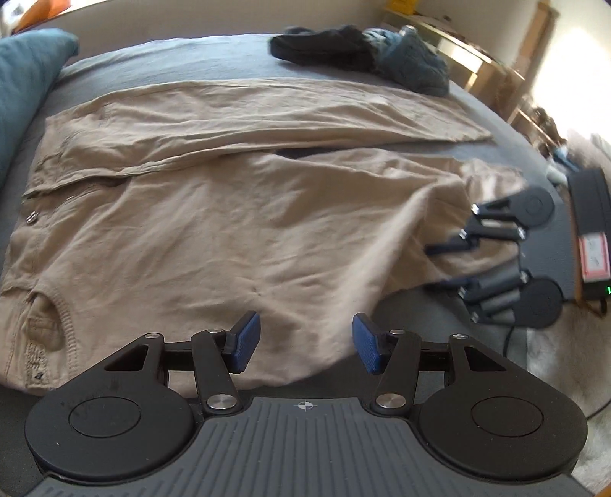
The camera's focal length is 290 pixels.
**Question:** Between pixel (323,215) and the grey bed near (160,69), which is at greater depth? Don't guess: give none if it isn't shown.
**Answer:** The more distant is the grey bed near (160,69).

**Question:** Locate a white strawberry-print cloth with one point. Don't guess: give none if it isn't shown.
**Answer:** none

